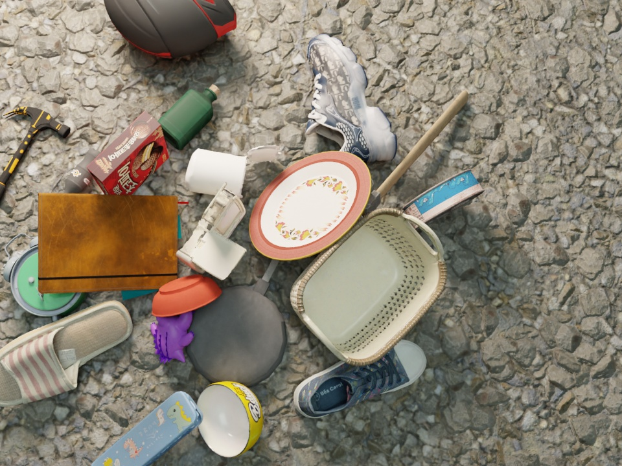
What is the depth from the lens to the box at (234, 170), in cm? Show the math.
Edge pixels: (186, 166), (278, 162)
True size across the view ~ 16.3 cm
Apparent size = sqrt((278 - 186)**2 + (166 - 162)**2) = 92 px
Focal length ~ 590 px
Depth = focal length * true size / apparent size = 590 * 16.3 / 92 = 104.5 cm
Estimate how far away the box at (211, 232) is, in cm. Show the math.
Edge pixels: (240, 198), (192, 269)
True size across the view ~ 14.2 cm
Apparent size = sqrt((240 - 192)**2 + (269 - 198)**2) = 86 px
Depth = focal length * true size / apparent size = 590 * 14.2 / 86 = 97.4 cm
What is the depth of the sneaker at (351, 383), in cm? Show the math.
Edge pixels: (293, 403), (425, 355)
True size across the view ~ 23.1 cm
Apparent size = sqrt((425 - 293)**2 + (403 - 355)**2) = 140 px
Depth = focal length * true size / apparent size = 590 * 23.1 / 140 = 97.3 cm
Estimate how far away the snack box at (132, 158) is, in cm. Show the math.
Edge pixels: (99, 187), (162, 128)
True size across the view ~ 14.9 cm
Apparent size = sqrt((162 - 99)**2 + (187 - 128)**2) = 86 px
Depth = focal length * true size / apparent size = 590 * 14.9 / 86 = 102.2 cm
